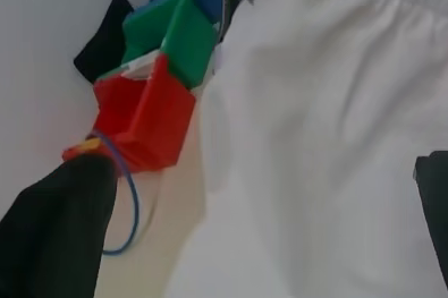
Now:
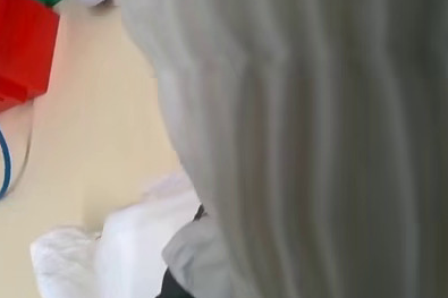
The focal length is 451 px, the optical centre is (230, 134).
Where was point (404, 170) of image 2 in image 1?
out of view
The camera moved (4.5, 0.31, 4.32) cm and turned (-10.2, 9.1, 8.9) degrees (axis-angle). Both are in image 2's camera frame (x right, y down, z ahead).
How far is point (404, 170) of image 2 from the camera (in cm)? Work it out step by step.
Match in image 1: out of view, so can't triangulate
Depth ≈ 6.7 cm
